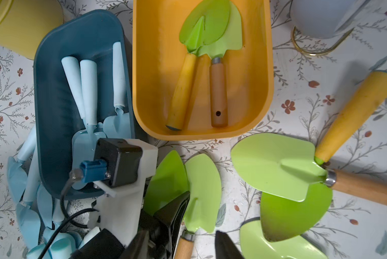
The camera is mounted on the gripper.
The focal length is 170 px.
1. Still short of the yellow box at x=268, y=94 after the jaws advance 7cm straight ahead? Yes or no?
Yes.
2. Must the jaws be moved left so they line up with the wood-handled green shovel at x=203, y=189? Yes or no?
No.
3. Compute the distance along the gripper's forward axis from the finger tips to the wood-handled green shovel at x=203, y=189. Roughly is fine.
Around 13cm to go.
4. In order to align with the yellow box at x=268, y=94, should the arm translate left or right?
Right, I think.
